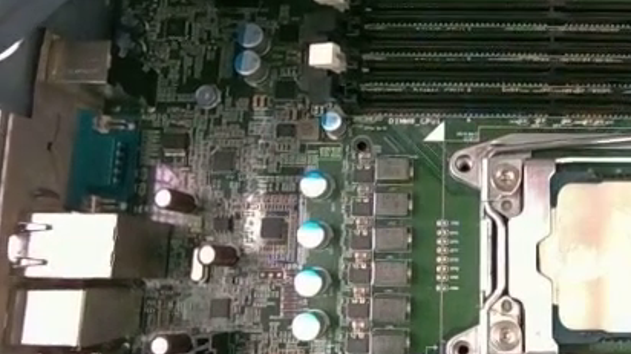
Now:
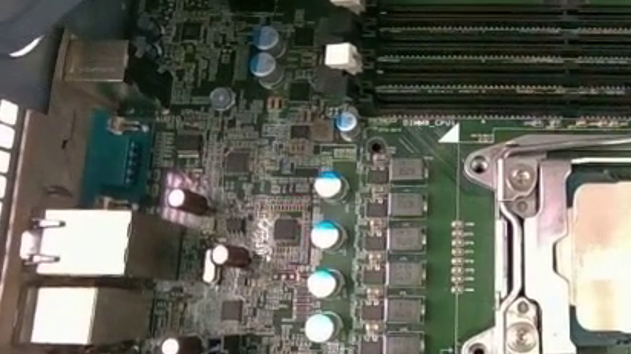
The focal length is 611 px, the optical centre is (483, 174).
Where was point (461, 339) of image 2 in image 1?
[446, 337]
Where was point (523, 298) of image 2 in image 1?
[506, 296]
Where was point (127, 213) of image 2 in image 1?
[113, 216]
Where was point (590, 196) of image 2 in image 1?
[574, 196]
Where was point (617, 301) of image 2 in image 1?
[600, 300]
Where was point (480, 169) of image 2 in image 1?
[465, 168]
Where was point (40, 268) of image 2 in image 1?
[28, 272]
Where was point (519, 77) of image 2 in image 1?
[505, 75]
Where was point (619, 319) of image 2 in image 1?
[602, 318]
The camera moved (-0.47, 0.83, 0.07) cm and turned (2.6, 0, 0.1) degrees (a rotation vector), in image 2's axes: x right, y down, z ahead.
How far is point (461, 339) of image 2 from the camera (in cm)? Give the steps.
In image 1: (446, 337)
Lens distortion: small
Without the rotation = (446, 337) rotated by (-2.6, 0, -0.1) degrees = (446, 367)
Shift in y = 367 - 339 = 28 px
Pixels from centre = 367 - 174 = 193 px
Depth = (focal length * move down - pixels from centre * move ahead) / shift = (611 * 0.83 - 193 * 0.07) / 28 = (507.13 - 13.51) / 28 = 493.62 / 28 = 17.6 cm
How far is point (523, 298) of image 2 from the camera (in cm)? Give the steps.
In image 1: (506, 296)
Lens distortion: small
Without the rotation = (506, 296) rotated by (-2.6, 0, -0.1) degrees = (506, 325)
Shift in y = 325 - 298 = 27 px
Pixels from centre = 325 - 174 = 151 px
Depth = (focal length * move down - pixels from centre * move ahead) / shift = (611 * 0.83 - 151 * 0.07) / 27 = (507.13 - 10.57) / 27 = 496.56 / 27 = 18.4 cm
